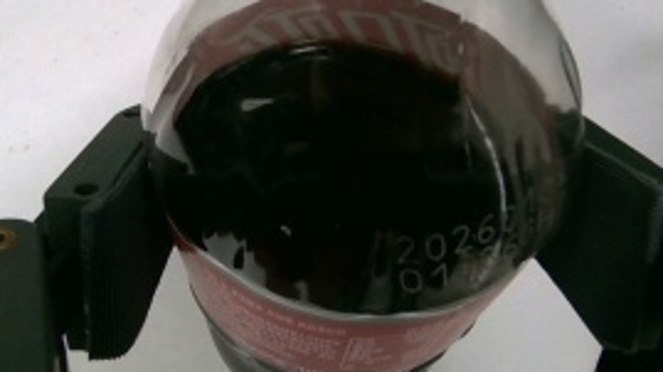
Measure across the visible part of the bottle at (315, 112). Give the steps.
Actual size ~ 6.7 cm
Edges: (147, 97), (581, 138)
Size in the image = sqrt((581 - 147)**2 + (138 - 97)**2) = 436 px
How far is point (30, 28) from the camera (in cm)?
25.5
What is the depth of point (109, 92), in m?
0.235
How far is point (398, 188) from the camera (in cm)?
6.7
